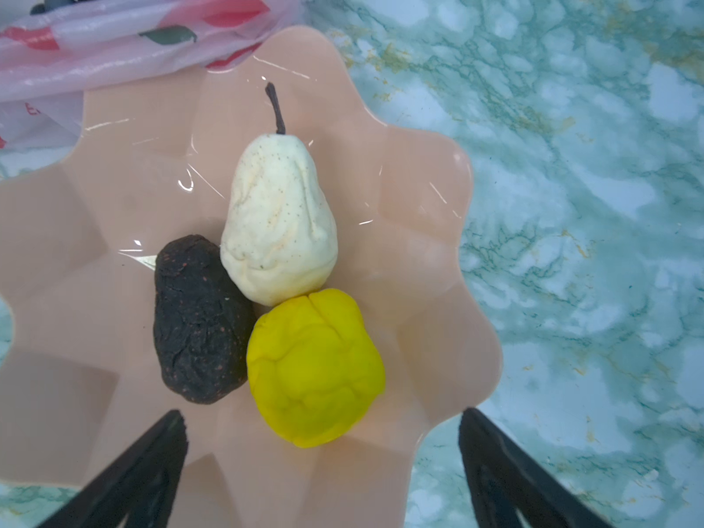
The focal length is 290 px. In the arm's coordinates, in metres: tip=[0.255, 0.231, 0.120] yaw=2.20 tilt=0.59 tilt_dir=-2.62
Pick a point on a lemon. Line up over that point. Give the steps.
Lemon: pixel (314, 365)
Going straight down, the gripper lands at: (310, 394)
Error right in the picture ~ 0.002 m
Error up in the picture ~ 0.011 m
Picture right, in the arm's axes = (cos(yaw), sin(yaw)) = (cos(2.20), sin(2.20)) = (-0.589, 0.808)
Picture up, in the arm's axes = (-sin(yaw), cos(yaw)) = (-0.808, -0.589)
Move = error right * picture right + error up * picture up = 0.002 * (-0.589, 0.808) + 0.011 * (-0.808, -0.589) = (-0.010, -0.005) m
Goal = tip + move = (0.255, 0.231) + (-0.010, -0.005) = (0.245, 0.226) m
Length of the move = sqrt((-0.010)**2 + (-0.005)**2) = 0.011 m
Lined up already (within 0.02 m)? 0.011 < 0.02, so yes
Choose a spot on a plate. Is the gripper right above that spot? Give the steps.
Plate: pixel (26, 273)
Going straight down, the gripper lands at: (310, 394)
Error right in the picture ~ -0.142 m
Error up in the picture ~ 0.049 m
Picture right, in the arm's axes = (cos(yaw), sin(yaw)) = (cos(2.20), sin(2.20)) = (-0.589, 0.808)
Picture up, in the arm's axes = (-sin(yaw), cos(yaw)) = (-0.808, -0.589)
Move = error right * picture right + error up * picture up = -0.142 * (-0.589, 0.808) + 0.049 * (-0.808, -0.589) = (0.044, -0.144) m
Goal = tip + move = (0.255, 0.231) + (0.044, -0.144) = (0.299, 0.087) m
Length of the move = sqrt(0.044**2 + (-0.144)**2) = 0.151 m
Lined up (within 0.02 m)? 0.151 >= 0.02, so no
